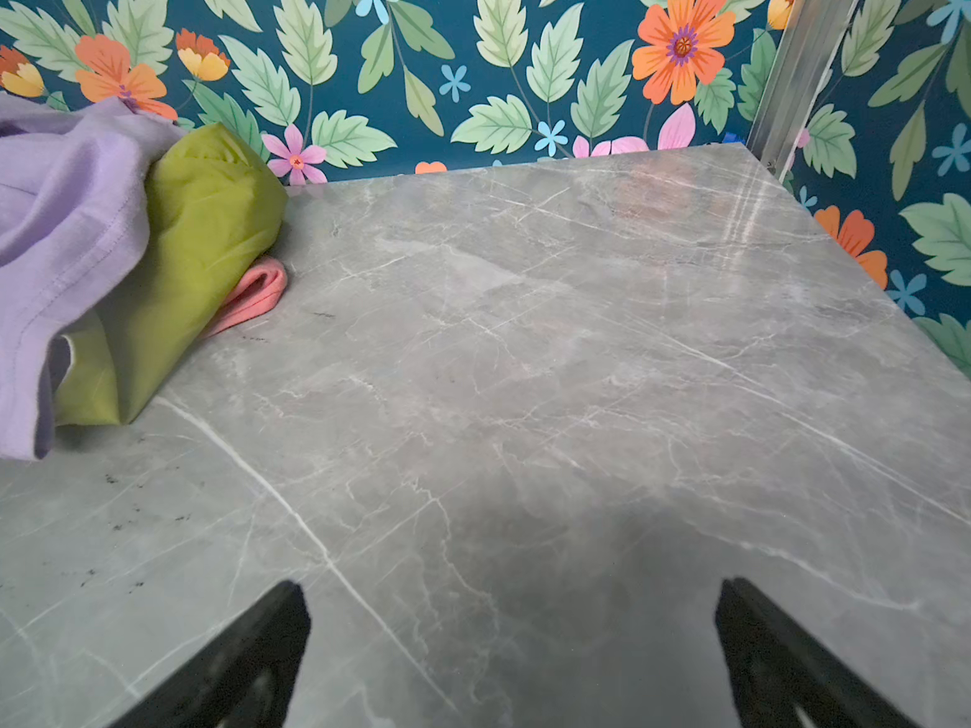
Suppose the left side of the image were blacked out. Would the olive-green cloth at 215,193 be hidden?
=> yes
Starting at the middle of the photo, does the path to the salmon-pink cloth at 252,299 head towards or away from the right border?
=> away from
